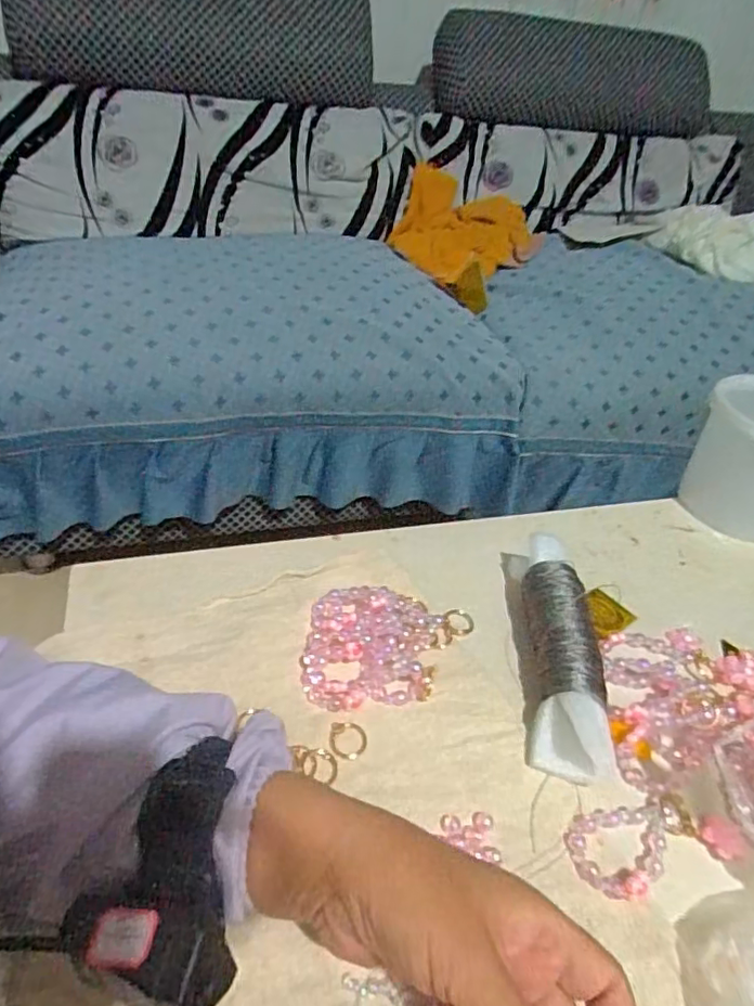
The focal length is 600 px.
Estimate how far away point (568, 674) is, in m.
0.397
